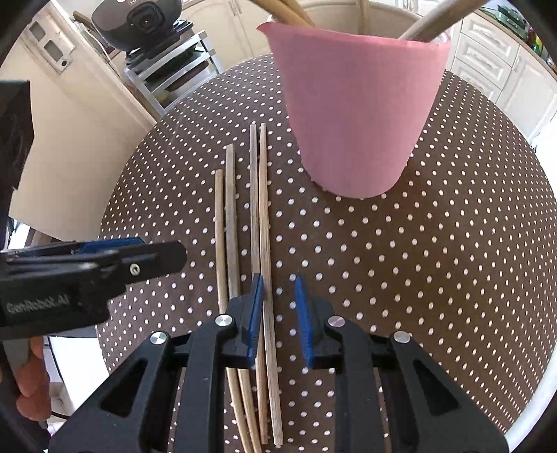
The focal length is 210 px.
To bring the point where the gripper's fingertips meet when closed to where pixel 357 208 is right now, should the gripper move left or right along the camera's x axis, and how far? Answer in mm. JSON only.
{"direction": "right", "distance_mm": 49}

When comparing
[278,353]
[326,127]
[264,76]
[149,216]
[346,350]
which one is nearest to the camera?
[346,350]

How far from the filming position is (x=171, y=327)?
0.129 meters

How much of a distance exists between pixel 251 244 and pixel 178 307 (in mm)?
71

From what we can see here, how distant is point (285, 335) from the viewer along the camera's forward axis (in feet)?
0.374

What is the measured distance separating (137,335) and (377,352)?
0.173 metres

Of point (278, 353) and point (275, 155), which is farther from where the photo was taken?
point (275, 155)

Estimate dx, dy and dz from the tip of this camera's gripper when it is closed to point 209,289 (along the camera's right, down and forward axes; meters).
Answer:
(-0.047, 0.005, 0.004)

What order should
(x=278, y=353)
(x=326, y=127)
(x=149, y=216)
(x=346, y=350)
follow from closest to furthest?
(x=346, y=350)
(x=326, y=127)
(x=278, y=353)
(x=149, y=216)

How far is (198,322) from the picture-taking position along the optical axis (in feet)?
0.415

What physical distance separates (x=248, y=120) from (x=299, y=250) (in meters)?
0.127

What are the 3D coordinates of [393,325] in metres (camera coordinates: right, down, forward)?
(0.067, 0.057, 0.102)

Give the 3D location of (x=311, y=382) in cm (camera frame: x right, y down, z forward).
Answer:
(1.9, 9.1, 10.0)

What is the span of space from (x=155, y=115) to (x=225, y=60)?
35.85 inches

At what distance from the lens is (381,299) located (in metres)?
0.109

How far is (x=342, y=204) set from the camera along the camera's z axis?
0.133 m

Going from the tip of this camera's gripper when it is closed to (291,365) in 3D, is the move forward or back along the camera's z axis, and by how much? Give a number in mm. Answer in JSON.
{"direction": "back", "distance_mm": 23}

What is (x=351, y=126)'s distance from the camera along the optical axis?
0.262 ft

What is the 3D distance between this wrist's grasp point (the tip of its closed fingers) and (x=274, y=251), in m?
0.022

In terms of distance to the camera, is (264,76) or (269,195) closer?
(269,195)

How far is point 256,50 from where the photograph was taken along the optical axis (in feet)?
3.920

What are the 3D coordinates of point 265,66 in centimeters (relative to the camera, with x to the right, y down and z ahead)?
(-1.6, -19.5, 20.8)

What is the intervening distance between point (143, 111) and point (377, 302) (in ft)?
1.243

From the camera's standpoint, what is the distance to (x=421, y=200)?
122 mm

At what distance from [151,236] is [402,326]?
0.638 feet

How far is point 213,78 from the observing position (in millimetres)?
223

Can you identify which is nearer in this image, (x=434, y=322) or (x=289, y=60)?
(x=289, y=60)
